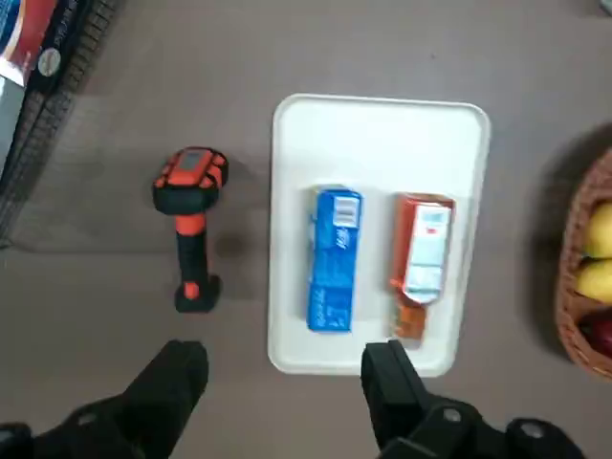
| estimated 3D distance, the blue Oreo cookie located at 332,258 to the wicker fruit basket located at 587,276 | 328 millimetres |
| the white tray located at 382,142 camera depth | 465 millimetres |
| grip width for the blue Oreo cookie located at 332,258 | 54 millimetres |
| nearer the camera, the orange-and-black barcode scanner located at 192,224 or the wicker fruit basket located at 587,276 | the orange-and-black barcode scanner |
